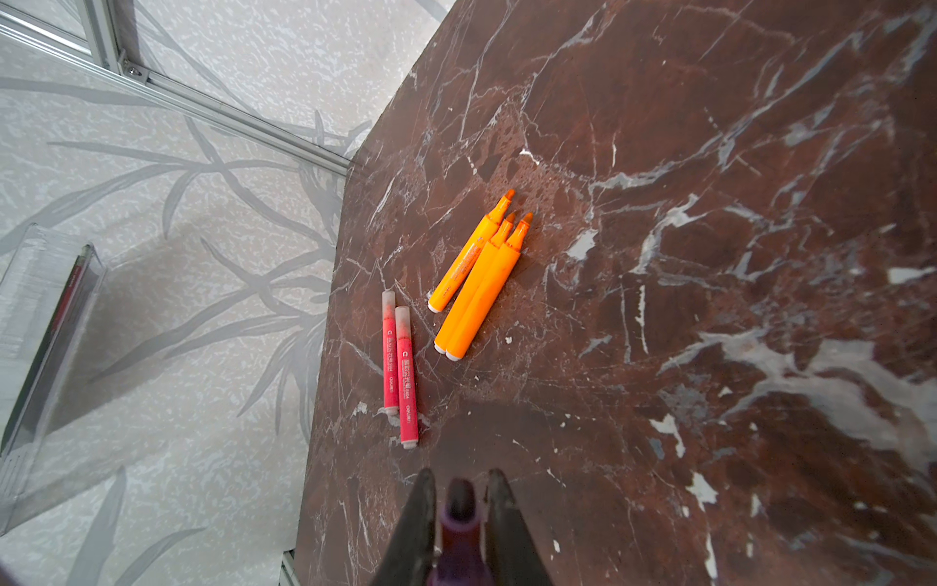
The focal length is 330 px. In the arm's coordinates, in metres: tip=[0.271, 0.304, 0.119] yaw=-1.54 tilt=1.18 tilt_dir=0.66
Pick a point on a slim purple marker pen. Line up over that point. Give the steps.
Slim purple marker pen: at (459, 537)
Where the gripper would land: (643, 464)
Gap right in the image ≈ 0.022 m, after correcting for the viewing angle (in raw pixels, the point is left of the landing spot)
Gap up in the image ≈ -0.006 m
Image right, in the arm's axes = (cos(yaw), sin(yaw)) = (cos(-1.54), sin(-1.54)) = (0.031, -1.000)
Image up, in the arm's axes = (-sin(yaw), cos(yaw)) = (1.000, 0.031)
Move = gap right × image right + gap up × image up = 0.022 × (0.031, -1.000) + (-0.006) × (1.000, 0.031) = (-0.005, -0.022) m
New position = tip + move = (0.271, 0.304) + (-0.005, -0.022) = (0.266, 0.282) m
Length of the move = √((-0.005)² + (-0.022)²) = 0.023 m
Already lined up (within 0.02 m)? 0.023 ≥ 0.02, so no
